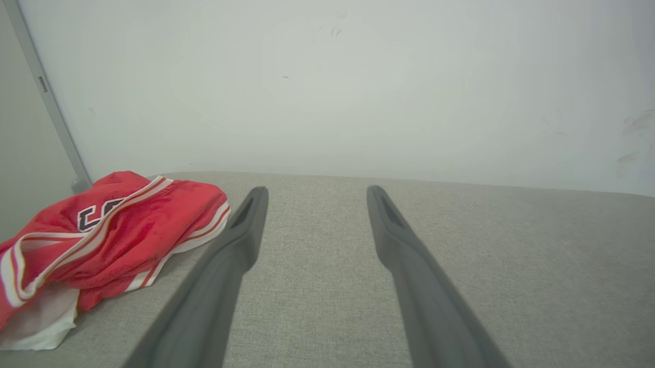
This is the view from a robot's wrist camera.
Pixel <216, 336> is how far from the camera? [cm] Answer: 6.2 cm or so.
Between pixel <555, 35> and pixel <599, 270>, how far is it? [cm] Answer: I get 46.9 cm.
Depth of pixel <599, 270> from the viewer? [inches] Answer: It's 10.7 in away.
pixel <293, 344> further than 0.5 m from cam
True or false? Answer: False
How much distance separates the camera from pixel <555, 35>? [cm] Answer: Maybe 47.7 cm.
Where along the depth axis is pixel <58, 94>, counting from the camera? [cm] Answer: Maybe 61.0 cm.
